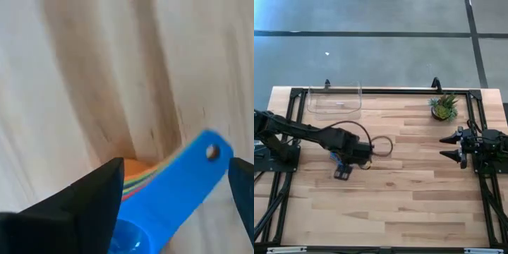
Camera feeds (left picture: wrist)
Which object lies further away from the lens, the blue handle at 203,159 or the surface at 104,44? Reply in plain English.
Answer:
Seen from the camera, of the blue handle at 203,159 and the surface at 104,44 the further one is the surface at 104,44.
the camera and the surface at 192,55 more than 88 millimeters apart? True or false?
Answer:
true
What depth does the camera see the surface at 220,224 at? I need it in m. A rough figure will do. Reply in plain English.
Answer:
The z-distance from the camera to the surface at 220,224 is 0.22 meters.
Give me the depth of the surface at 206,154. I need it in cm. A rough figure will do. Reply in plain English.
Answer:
The surface at 206,154 sits 14 centimeters from the camera.
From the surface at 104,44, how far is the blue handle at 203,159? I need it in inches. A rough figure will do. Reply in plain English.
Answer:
The Euclidean distance from the surface at 104,44 to the blue handle at 203,159 measures 5 inches.
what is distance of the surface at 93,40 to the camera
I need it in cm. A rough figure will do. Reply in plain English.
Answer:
The surface at 93,40 appears at a camera distance of 19 centimeters.
